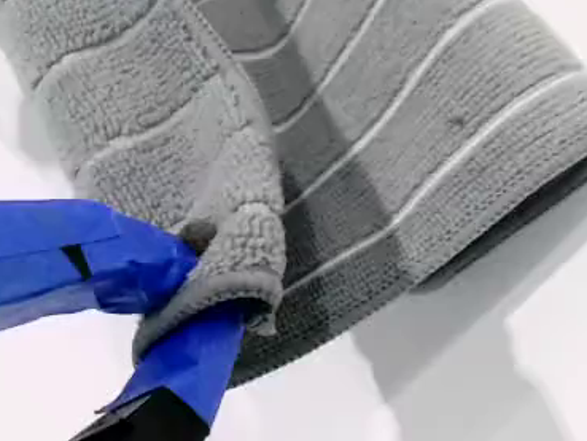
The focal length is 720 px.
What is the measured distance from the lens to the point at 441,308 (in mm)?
210

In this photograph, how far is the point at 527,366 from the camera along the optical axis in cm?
19.5

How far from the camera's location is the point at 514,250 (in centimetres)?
19.6

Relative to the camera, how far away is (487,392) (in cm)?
20.2

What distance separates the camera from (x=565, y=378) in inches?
7.41

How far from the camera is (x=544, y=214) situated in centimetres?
19.1

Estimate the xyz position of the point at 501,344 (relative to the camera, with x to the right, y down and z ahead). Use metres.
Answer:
(0.058, 0.034, 0.199)

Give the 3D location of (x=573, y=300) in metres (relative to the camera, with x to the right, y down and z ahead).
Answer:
(0.072, 0.021, 0.187)

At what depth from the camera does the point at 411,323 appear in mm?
216

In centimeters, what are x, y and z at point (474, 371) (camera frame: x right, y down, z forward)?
(5.1, 4.3, 20.5)

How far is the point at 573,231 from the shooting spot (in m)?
0.187

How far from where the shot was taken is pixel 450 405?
0.210m
